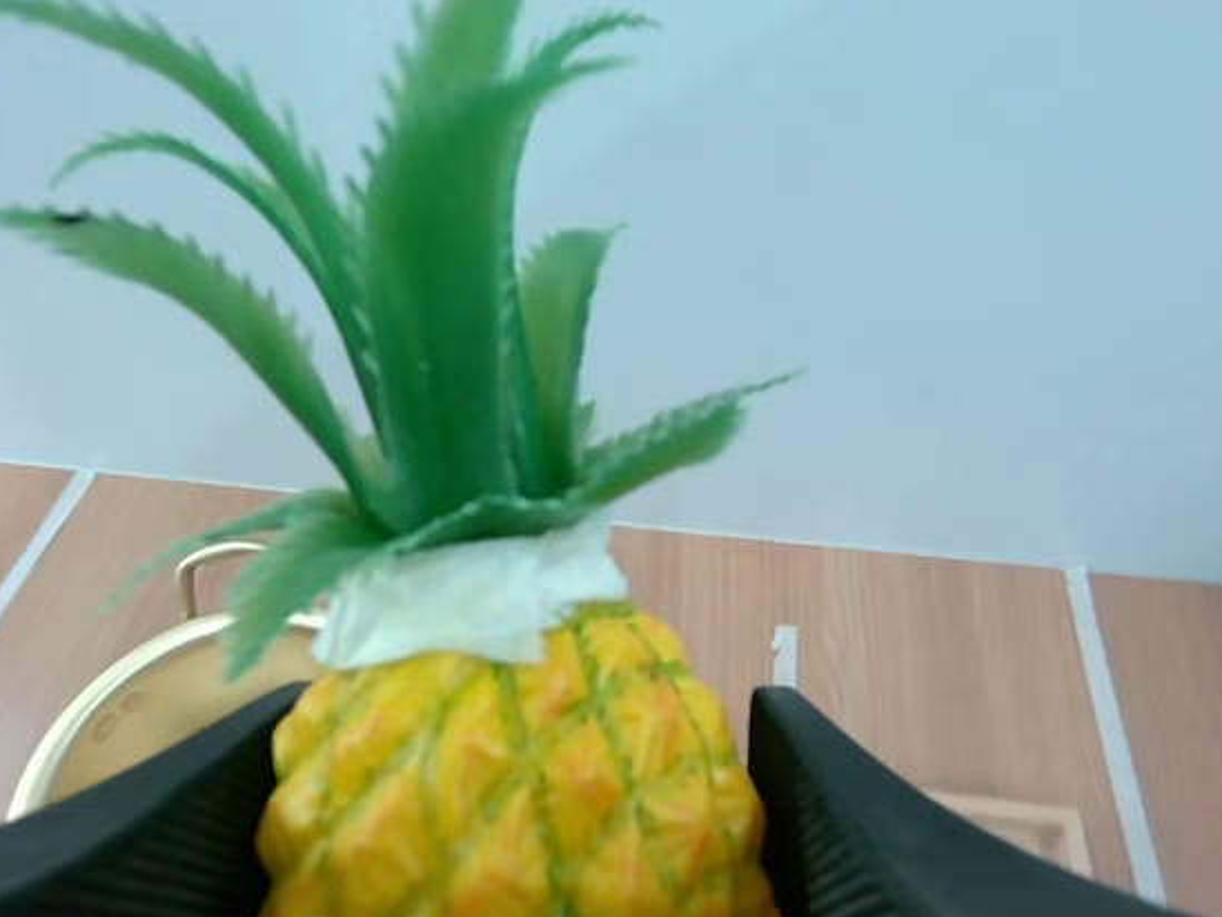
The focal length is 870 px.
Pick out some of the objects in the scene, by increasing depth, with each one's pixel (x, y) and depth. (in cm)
- gold metal pot: [172, 686]; 38.0 cm
- wooden tray: [1053, 833]; 38.3 cm

